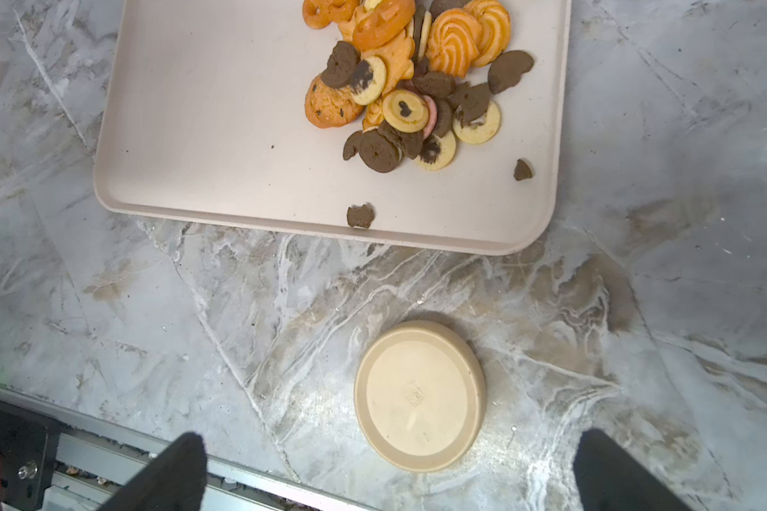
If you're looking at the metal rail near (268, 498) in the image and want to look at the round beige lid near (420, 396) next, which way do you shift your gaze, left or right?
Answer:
right
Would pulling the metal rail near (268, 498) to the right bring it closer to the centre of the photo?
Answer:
yes
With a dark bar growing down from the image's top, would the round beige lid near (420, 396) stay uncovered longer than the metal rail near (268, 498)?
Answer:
no
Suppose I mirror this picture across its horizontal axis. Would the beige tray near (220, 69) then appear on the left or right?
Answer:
left
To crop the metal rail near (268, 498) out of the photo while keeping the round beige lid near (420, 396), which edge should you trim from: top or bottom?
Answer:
bottom
